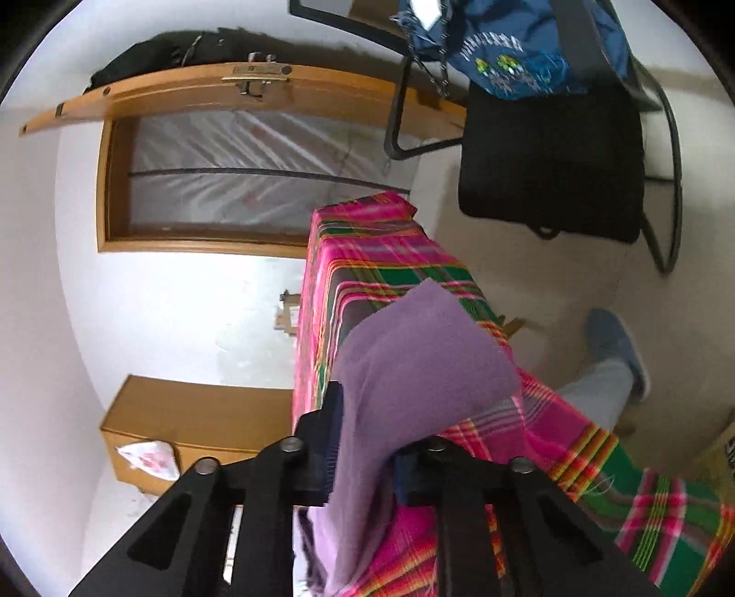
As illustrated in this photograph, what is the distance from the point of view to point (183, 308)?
147.0 cm

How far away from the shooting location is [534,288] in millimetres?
799

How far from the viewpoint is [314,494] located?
6.8 centimetres

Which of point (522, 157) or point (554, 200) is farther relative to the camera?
point (522, 157)

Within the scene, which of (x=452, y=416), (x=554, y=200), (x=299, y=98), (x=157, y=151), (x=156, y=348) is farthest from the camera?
(x=156, y=348)

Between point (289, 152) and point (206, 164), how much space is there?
1.749ft

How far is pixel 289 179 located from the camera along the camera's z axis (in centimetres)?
154.4

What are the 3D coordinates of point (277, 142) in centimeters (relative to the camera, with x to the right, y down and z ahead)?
(-54.1, -103.9, 141.4)

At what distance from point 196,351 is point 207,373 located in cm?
19.0

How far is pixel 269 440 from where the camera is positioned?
1.475 m

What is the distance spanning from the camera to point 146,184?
127.1 cm

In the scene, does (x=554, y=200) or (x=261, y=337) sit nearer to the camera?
(x=554, y=200)

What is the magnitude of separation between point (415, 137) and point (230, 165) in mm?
1134

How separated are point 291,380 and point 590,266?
183.4 centimetres

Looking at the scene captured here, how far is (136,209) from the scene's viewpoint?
1313 millimetres

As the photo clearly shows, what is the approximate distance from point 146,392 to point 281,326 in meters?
1.133

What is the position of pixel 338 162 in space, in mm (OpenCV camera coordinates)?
(-175, -942, 1567)

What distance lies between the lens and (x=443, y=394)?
0.099m

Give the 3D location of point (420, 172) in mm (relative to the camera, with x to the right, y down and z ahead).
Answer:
(339, -909, 1627)

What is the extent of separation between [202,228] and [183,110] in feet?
2.680

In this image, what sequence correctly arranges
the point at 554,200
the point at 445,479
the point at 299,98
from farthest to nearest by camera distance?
the point at 299,98 > the point at 554,200 > the point at 445,479

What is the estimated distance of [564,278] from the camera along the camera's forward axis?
67.9cm

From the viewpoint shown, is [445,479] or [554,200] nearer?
[445,479]
